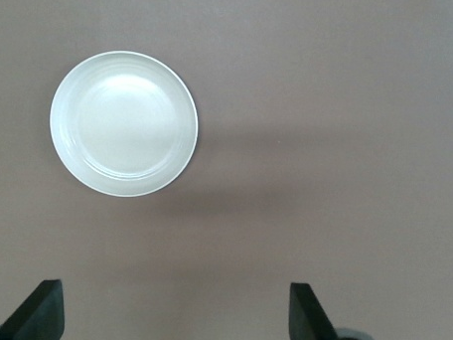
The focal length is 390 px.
fingertips to the beige plate at pixel (123, 123): 40cm.
